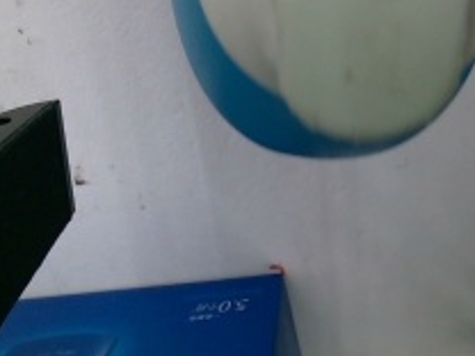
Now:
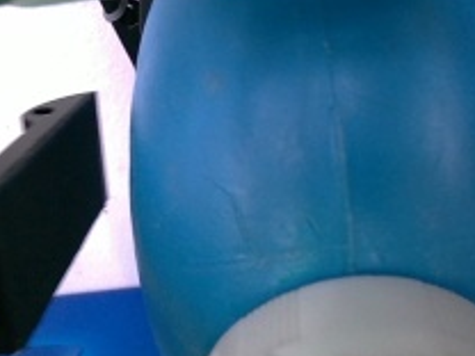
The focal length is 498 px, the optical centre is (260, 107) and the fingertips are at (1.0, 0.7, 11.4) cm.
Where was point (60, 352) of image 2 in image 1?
[94, 340]
